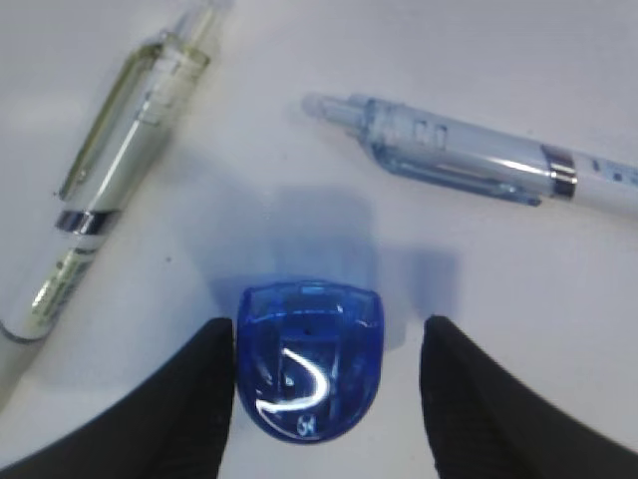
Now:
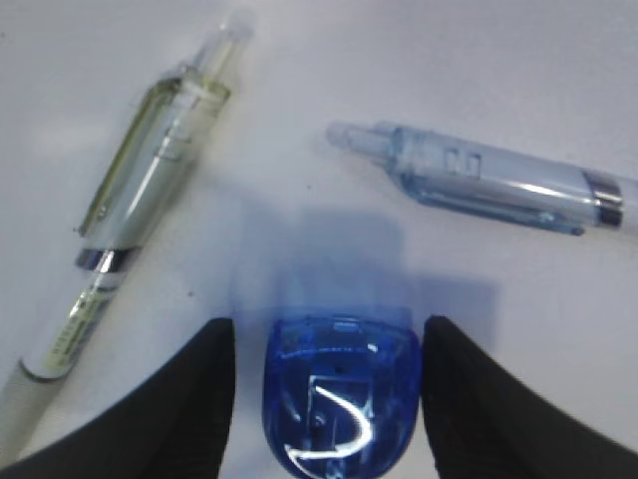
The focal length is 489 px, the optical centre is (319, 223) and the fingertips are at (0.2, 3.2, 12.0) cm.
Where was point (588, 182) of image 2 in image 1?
[545, 155]
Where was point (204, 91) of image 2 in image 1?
[185, 57]
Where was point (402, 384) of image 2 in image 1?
[366, 343]
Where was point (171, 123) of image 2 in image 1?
[152, 87]
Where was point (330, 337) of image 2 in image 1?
[298, 301]
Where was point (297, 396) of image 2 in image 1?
[268, 358]
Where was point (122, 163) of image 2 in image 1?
[102, 126]
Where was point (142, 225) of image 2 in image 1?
[122, 188]
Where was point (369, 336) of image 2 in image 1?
[334, 298]
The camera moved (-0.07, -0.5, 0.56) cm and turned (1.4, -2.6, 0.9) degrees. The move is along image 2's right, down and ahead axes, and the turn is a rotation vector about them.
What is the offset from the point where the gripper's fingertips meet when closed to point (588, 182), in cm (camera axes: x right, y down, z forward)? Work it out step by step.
Match in image 1: (545, 155)
Lens distortion: small
With the camera's turn undone = (545, 155) rotated by (-1.4, 2.6, -0.9) degrees = (571, 162)
Parallax in y = 162 - 182 = -20 px
Pixels from centre = 162 - 223 = -61 px
Depth = (focal length * move down - pixels from centre * move ahead) / parallax = (489 * (-0.5) - (-61) * 0.56) / (-20) = (-244.5 - (-34.16)) / (-20) = -210.34 / (-20) = 10.5 cm
Right of the camera = (x - centre x) * depth / focal length = (588 - 319) * 10.5 / 489 = 5.8 cm
Down from the camera = (y - centre y) * depth / focal length = (182 - 223) * 10.5 / 489 = -0.9 cm
Offset = (right, down, depth) - fingertips = (5.8, -0.9, 10.5) - (0.2, 3.2, 12.0) = (5.6, -4.1, -1.5) cm
Between the fingers? no
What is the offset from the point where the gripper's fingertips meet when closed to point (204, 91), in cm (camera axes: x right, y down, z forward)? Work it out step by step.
Match in image 1: (185, 57)
Lens distortion: small
With the camera's turn undone = (185, 57) rotated by (-1.4, 2.6, -0.9) degrees = (207, 74)
Parallax in y = 74 - 91 = -17 px
Pixels from centre = 74 - 223 = -149 px
Depth = (focal length * move down - pixels from centre * move ahead) / parallax = (489 * (-0.5) - (-149) * 0.56) / (-17) = (-244.5 - (-83.44)) / (-17) = -161.06 / (-17) = 9.5 cm
Right of the camera = (x - centre x) * depth / focal length = (204 - 319) * 9.5 / 489 = -2.2 cm
Down from the camera = (y - centre y) * depth / focal length = (91 - 223) * 9.5 / 489 = -2.6 cm
Offset = (right, down, depth) - fingertips = (-2.2, -2.6, 9.5) - (0.2, 3.2, 12.0) = (-2.4, -5.8, -2.5) cm
Between the fingers? no
